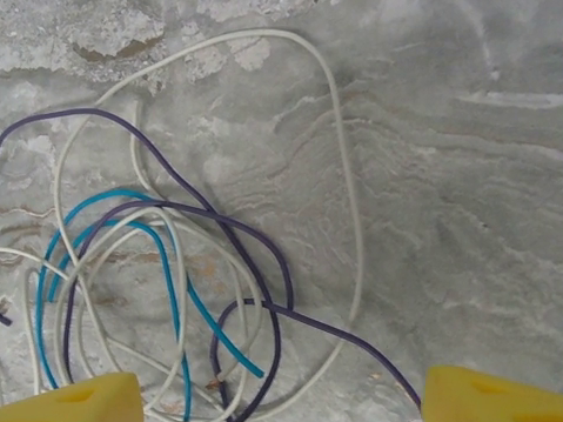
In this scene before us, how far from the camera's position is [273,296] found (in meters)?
0.14

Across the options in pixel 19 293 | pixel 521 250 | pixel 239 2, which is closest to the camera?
pixel 521 250

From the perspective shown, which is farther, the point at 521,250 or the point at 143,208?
the point at 143,208

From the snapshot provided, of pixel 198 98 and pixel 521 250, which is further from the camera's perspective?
pixel 198 98

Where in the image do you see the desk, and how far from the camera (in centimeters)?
(487, 169), 11.8 centimeters

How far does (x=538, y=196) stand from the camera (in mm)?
114

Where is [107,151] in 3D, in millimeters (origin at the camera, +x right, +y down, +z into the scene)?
(-62, -21, 163)

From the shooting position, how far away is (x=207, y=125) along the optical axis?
14.8 cm

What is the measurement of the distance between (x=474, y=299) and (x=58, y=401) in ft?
0.32

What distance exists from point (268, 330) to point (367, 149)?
0.06 metres

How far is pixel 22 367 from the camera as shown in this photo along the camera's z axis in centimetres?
17.8

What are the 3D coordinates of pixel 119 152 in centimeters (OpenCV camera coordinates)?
(-5.7, -2.1, 16.1)

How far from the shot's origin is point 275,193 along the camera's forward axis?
13.9 centimetres

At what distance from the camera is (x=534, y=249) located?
11.4 cm

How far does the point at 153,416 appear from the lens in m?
0.15

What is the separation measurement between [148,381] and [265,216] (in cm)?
7.2

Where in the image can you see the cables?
[187,299]

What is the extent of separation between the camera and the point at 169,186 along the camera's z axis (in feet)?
0.50

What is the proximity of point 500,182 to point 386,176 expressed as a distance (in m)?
0.03
